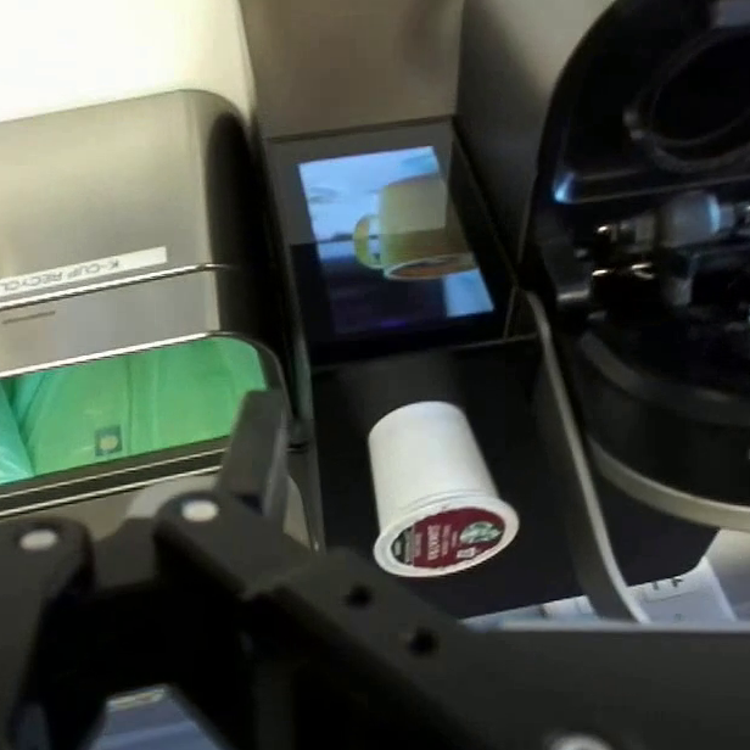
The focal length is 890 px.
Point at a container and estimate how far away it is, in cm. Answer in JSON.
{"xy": [434, 465], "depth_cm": 29.7}
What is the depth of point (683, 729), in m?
0.082
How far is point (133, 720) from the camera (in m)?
0.566
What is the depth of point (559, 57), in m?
0.265
